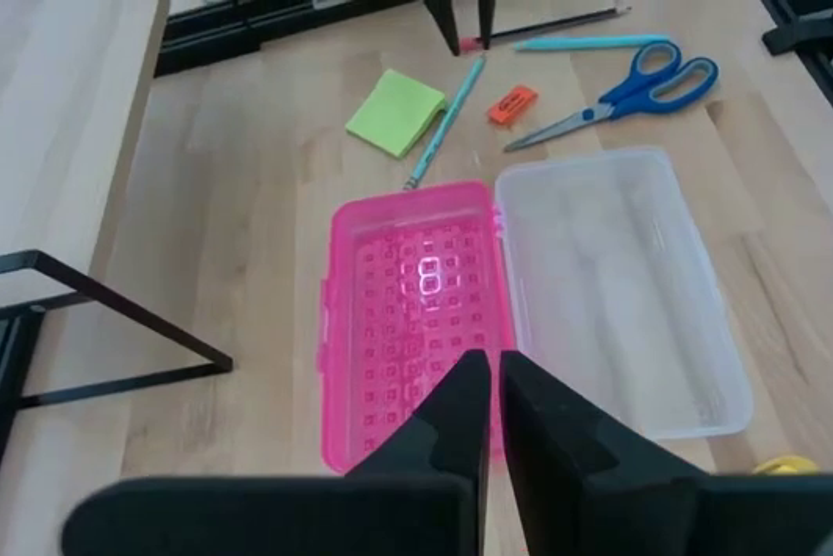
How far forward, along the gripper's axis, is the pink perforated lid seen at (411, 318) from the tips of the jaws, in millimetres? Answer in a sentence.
In the gripper's forward direction, the gap from the tips to the pink perforated lid seen at (411, 318) measures 264 mm.
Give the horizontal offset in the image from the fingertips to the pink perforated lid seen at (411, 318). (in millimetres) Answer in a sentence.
The lateral move that lines the hand up with the pink perforated lid seen at (411, 318) is 40 mm left.
